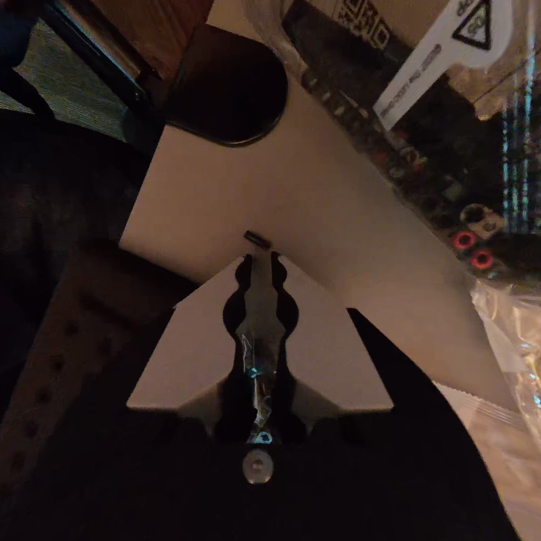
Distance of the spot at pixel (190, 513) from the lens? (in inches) 1.6
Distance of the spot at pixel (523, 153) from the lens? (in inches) 2.3
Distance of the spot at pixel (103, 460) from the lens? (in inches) 2.0
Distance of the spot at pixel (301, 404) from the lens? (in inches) 2.7
